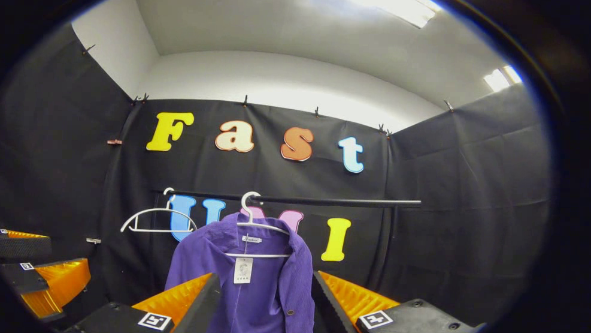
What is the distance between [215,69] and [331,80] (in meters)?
1.191

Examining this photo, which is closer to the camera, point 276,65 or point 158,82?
point 158,82

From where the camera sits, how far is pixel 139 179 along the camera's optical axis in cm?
85.3

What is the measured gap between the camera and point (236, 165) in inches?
41.79

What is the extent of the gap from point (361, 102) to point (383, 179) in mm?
977

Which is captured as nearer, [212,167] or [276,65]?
[212,167]

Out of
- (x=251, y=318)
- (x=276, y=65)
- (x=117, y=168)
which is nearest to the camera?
(x=251, y=318)

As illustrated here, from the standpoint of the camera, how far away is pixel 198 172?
97.8 cm

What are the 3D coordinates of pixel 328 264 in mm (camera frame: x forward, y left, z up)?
(1009, -222, -654)

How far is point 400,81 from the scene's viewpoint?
215.5cm

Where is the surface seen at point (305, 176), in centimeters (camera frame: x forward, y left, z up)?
(116.6, -6.3, -6.5)

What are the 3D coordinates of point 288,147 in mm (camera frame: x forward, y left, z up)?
(1192, 39, 136)

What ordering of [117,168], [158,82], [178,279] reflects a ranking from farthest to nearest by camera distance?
[158,82], [117,168], [178,279]

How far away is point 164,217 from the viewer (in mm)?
838

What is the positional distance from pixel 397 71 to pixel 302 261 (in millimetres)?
2678

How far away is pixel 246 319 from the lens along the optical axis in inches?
15.74

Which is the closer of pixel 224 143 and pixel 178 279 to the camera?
pixel 178 279

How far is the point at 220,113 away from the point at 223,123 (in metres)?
0.094

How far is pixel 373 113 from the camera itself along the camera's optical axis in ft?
6.011

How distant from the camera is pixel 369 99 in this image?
6.212ft

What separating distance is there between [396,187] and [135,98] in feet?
6.830

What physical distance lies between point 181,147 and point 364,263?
1446 mm

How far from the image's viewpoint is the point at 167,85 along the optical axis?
1.353 m
